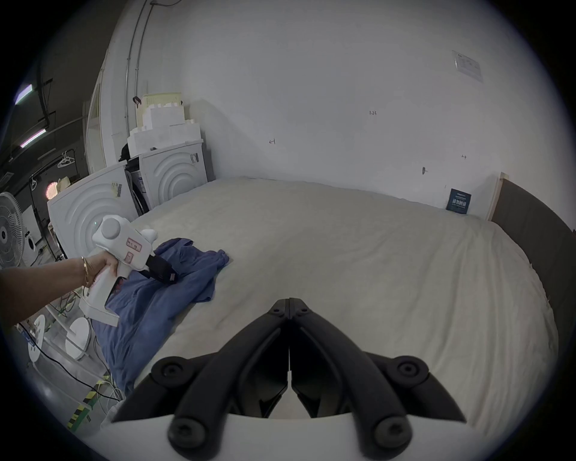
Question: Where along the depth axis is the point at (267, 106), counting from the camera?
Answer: 94.2 cm.

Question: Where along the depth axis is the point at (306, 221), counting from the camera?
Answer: 58.4 cm.

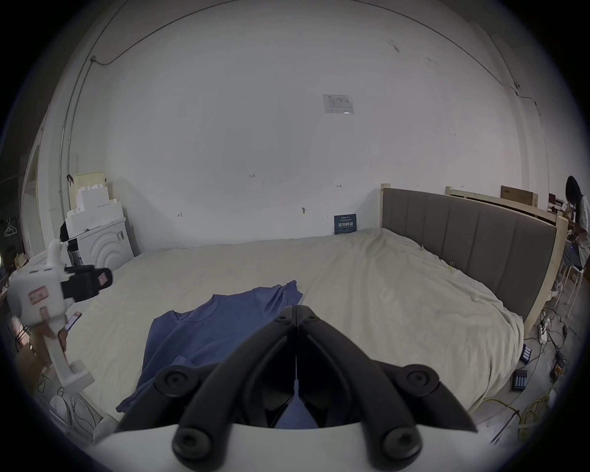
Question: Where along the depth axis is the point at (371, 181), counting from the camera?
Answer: 120.0 cm.

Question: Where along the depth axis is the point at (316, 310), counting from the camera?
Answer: 49.4 cm.

